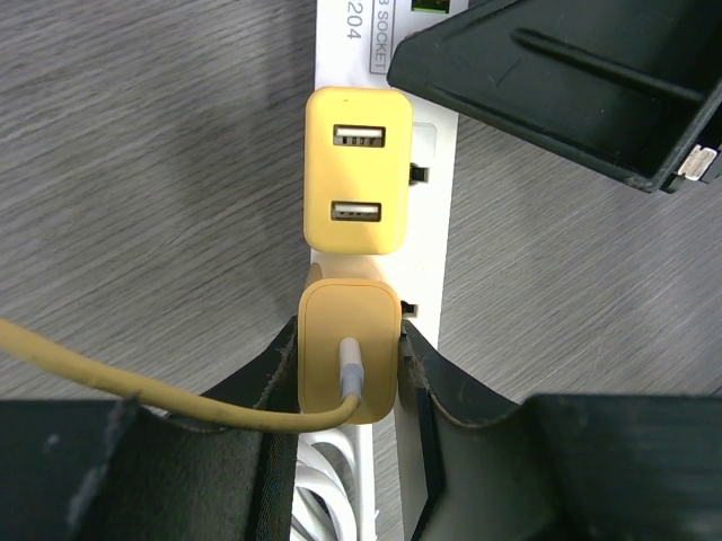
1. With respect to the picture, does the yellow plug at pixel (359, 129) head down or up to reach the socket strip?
up
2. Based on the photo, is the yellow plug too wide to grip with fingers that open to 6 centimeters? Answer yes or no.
no
